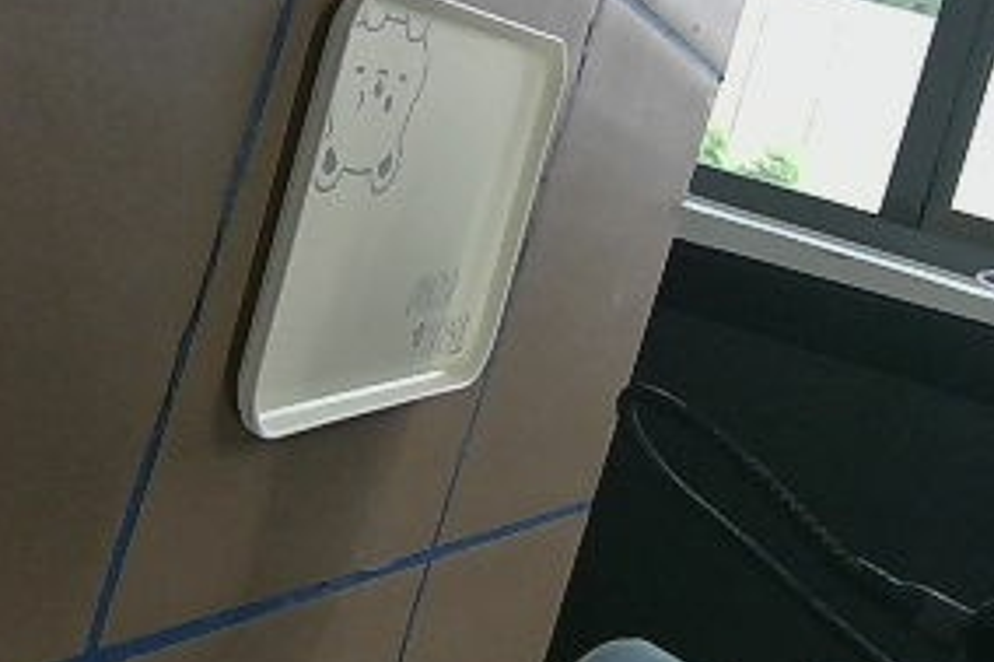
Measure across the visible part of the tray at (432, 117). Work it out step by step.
Physical size ≈ 22.3 cm
Opposite edges: (349, 416), (461, 4)
Apparent size = √((461 − 349)² + (416 − 4)²) = 427 px
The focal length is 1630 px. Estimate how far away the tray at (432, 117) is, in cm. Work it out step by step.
Distance = focal length × physical size / apparent size = 1630 × 22.3 / 427 = 85.1 cm
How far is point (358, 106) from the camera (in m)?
0.772
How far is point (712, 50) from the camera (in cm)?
139.7
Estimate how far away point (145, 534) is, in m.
0.695
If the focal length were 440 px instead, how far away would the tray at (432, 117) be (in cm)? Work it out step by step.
Distance = focal length × physical size / apparent size = 440 × 22.3 / 427 = 23.0 cm
